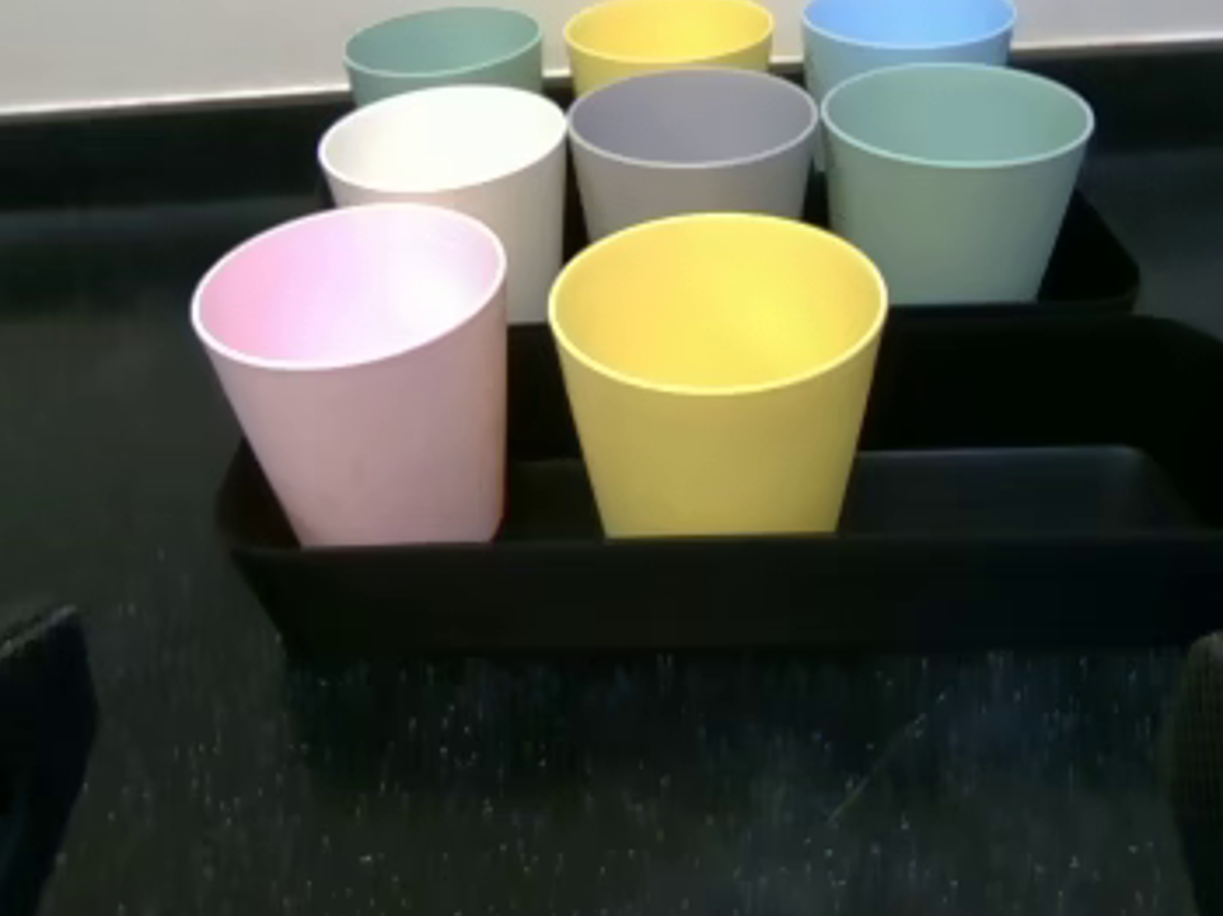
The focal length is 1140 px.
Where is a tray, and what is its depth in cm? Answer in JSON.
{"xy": [1088, 480], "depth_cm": 31.5}
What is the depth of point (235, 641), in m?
0.298
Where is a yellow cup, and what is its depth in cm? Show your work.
Location: (721, 305)
Edges: (715, 214), (724, 532)
Apparent size = sqrt((724 - 715)^2 + (532 - 214)^2) = 318 px
Real size ≈ 7.9 cm
Distance = focal length * real size / apparent size = 1140 * 7.9 / 318 = 28.3 cm
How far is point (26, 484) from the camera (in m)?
0.356
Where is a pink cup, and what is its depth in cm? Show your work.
Location: (351, 316)
Edges: (349, 208), (349, 543)
Apparent size = 543 - 208 = 335 px
Real size ≈ 8.4 cm
Distance = focal length * real size / apparent size = 1140 * 8.4 / 335 = 28.6 cm
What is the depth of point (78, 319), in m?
0.434
